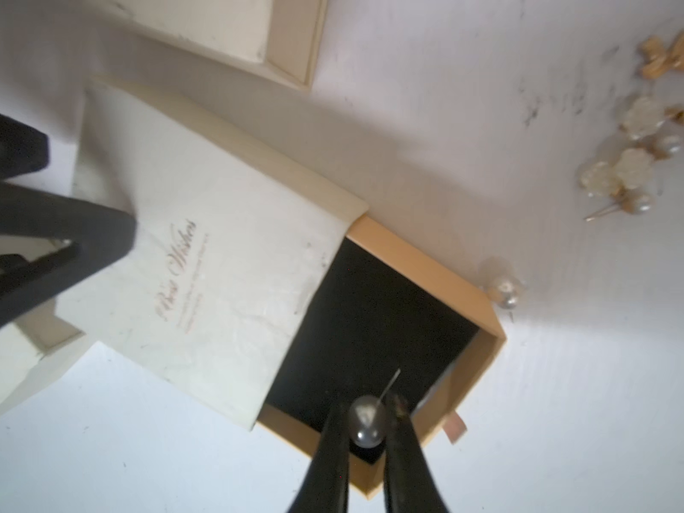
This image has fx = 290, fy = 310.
How far back from the lens is the spot at (591, 265)? (in meters) Use a full sentence. Answer: From where the picture was taken, the spot at (591, 265) is about 0.104m away.
what depth is the spot at (257, 173) at
(in meters) Use a full sentence. Answer: The image puts the spot at (257, 173) at a depth of 0.086m.
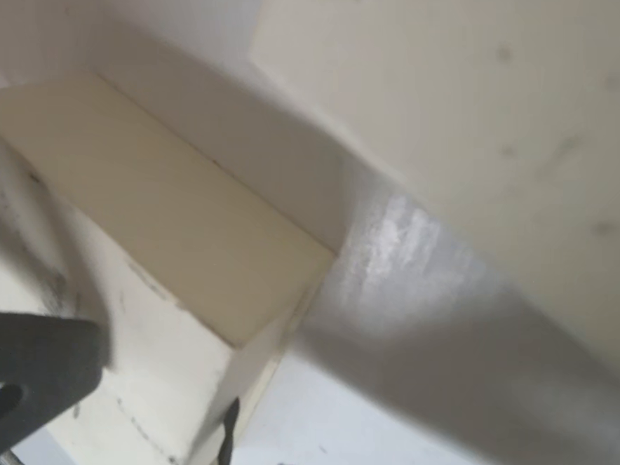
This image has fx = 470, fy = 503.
How far back from the lens is the spot at (396, 326)? (in meters) Use a full sentence. Answer: From where the picture was taken, the spot at (396, 326) is about 0.095m away.
what depth is the spot at (10, 389) at
(in meters) Use a full sentence. Answer: The image puts the spot at (10, 389) at a depth of 0.082m.
